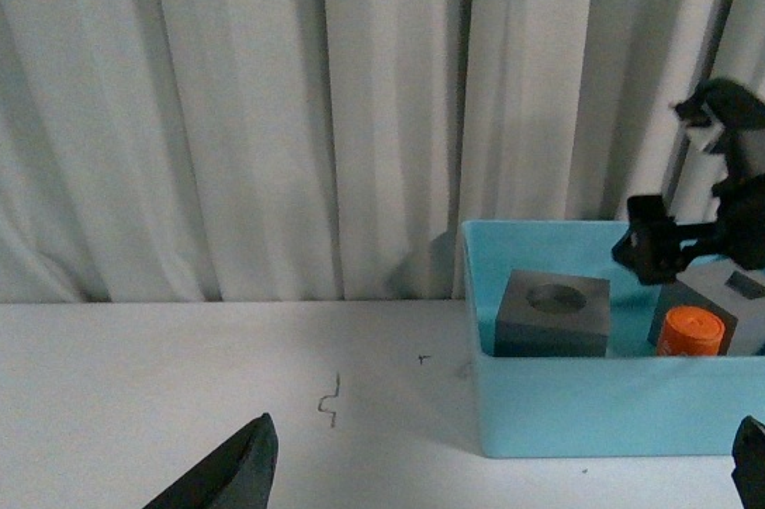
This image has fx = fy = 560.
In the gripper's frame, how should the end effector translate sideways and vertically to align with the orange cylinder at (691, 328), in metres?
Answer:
0.191 metres to the right / 0.171 metres down.
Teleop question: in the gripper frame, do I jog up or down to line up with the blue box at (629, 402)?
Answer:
Down.
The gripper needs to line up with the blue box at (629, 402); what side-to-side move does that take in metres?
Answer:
0.125 metres to the right.
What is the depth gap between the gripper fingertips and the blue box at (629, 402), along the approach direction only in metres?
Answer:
0.234 metres.
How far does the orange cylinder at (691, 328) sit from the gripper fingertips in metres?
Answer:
0.396 metres.
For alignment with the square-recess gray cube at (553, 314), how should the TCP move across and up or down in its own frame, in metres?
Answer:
0.082 metres to the right / 0.166 metres down.
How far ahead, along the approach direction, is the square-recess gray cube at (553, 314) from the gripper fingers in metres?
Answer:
0.315 metres.
